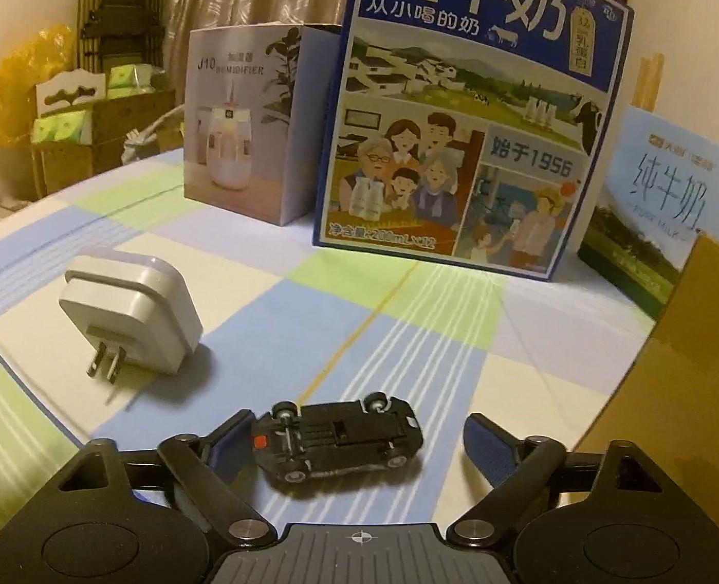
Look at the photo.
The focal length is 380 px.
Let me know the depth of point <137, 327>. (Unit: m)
About 0.138 metres
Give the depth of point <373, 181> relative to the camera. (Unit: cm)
About 28.4 centimetres
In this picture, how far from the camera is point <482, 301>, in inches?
About 11.0 inches
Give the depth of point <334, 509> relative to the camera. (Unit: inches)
About 5.1 inches
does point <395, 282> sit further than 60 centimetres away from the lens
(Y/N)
N
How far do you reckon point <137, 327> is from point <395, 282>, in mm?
About 185 millimetres
